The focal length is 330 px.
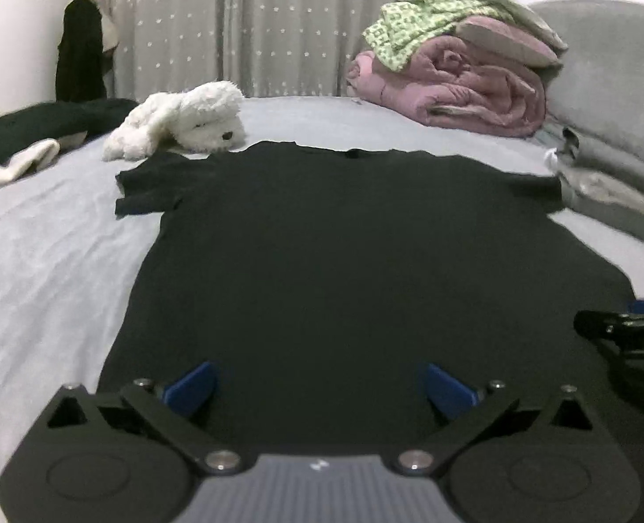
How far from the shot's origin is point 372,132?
65.6cm

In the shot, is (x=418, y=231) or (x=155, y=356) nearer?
(x=155, y=356)

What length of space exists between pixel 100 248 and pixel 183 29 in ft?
7.75

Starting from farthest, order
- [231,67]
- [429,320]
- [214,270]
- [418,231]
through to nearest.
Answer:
[231,67]
[418,231]
[214,270]
[429,320]

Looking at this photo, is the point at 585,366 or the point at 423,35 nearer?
the point at 585,366

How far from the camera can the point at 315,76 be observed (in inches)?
84.28

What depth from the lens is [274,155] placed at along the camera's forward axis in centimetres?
43.5

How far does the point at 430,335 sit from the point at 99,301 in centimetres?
20.3

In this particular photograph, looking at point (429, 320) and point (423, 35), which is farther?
point (423, 35)

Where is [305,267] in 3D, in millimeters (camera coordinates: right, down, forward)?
(-11, 4, 217)

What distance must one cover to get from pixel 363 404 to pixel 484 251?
18.1 cm

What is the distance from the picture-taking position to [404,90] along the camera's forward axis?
92.1 centimetres

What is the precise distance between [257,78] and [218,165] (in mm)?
2063

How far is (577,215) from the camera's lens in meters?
0.38

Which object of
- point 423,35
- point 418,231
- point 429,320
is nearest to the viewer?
point 429,320

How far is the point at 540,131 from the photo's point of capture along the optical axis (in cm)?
89.6

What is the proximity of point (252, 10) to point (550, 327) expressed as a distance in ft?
8.11

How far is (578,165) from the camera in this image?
376 mm

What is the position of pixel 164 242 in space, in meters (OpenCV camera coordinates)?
(-0.119, -0.016, 0.231)

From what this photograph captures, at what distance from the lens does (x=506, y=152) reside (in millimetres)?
675

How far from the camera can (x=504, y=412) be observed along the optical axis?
7.5cm

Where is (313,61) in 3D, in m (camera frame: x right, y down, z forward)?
(-0.057, -1.446, 2.075)

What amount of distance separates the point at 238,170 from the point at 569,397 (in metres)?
0.39
